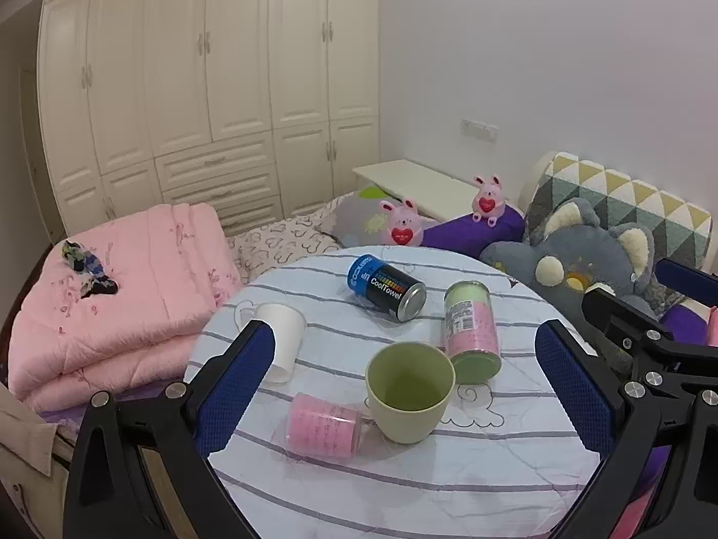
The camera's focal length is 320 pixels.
**How wide must the gripper open to fit around the blue can at (394, 291) in metres? No need to be exact.**
0.06m

**distance from camera to the pale green cup at (410, 378) in metres? No need to be exact.**
0.31m

**Compute the depth of the white paper cup at (286, 320) in camera coordinates. Report lengths in metres. No need to be exact.**
0.37m

**Which has the larger distance to the camera, the pink cup at (320, 427) or the blue can at (394, 291)?**
The blue can

**Could you tell me how long the blue can at (394, 291) is in the real world in metres? No need to be exact.**
0.12m

